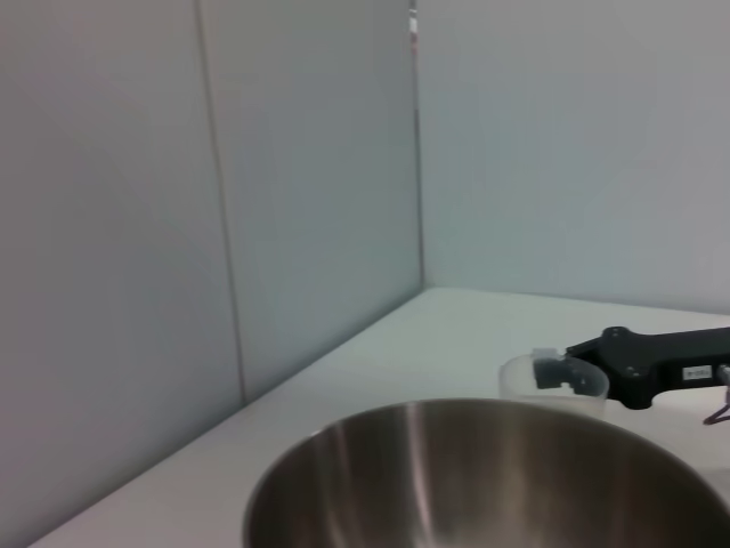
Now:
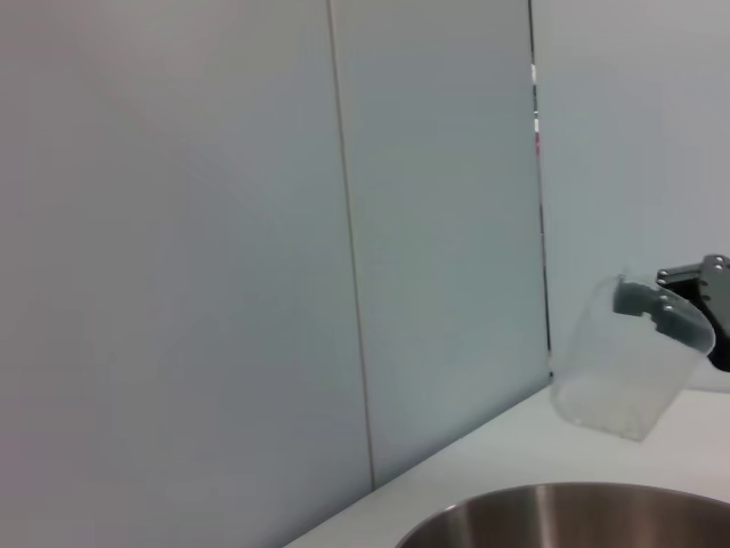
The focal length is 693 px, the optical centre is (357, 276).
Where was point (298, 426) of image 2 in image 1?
[158, 345]
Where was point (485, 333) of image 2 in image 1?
[360, 244]
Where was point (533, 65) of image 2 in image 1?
out of view
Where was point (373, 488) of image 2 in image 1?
[242, 404]
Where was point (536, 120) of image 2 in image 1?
[414, 20]
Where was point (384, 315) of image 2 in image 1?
[254, 225]
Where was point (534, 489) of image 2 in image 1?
[405, 406]
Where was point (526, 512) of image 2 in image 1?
[397, 430]
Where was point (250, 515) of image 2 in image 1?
[105, 442]
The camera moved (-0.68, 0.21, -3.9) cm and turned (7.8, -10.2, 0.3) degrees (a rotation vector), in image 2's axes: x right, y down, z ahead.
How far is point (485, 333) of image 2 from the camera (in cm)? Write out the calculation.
In image 1: (360, 244)
Lens distortion: small
Corrected for the turn = (360, 244) rotated by (-7.8, 10.2, -0.3) degrees = (485, 339)
Parallax in y = 339 - 333 = 6 px, too small to triangulate
Estimated depth ≈ 82.6 cm
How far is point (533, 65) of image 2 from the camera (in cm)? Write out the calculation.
In image 1: out of view, so can't triangulate
Estimated depth ≈ 91.3 cm
